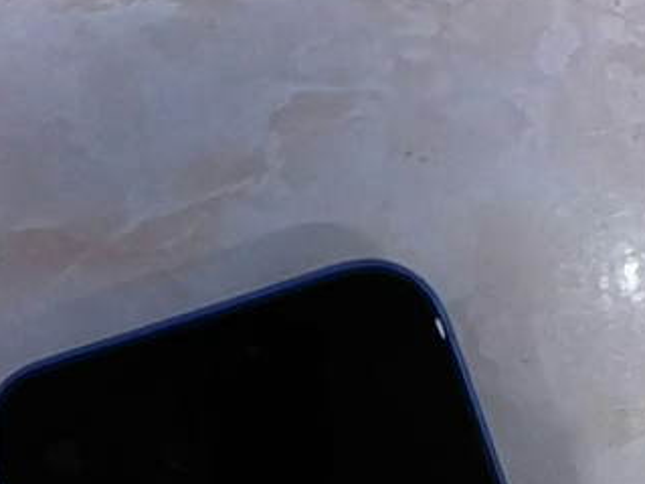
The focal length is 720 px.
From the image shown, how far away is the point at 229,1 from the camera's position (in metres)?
0.123

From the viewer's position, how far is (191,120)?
118mm

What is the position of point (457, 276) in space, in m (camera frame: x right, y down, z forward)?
(0.022, 0.006, 0.116)

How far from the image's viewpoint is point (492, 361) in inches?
4.45

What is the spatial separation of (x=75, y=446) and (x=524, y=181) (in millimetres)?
85

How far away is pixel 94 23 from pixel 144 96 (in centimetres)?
1.8

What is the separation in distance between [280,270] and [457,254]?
0.029 meters

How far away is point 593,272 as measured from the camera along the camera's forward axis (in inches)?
4.64

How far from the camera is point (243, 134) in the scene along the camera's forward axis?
0.118 metres

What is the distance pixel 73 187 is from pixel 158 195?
0.015m

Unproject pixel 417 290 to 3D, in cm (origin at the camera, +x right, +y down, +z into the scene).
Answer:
(1.5, 0.8, 11.2)

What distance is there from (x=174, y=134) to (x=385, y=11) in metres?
0.044

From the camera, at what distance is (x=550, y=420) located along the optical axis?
11.2 cm

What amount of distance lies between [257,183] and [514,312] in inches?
1.87

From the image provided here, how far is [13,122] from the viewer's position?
0.376 feet

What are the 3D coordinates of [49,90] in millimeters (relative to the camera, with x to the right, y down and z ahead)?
(-48, -26, 117)

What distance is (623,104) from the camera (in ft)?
0.414

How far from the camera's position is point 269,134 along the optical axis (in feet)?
0.388
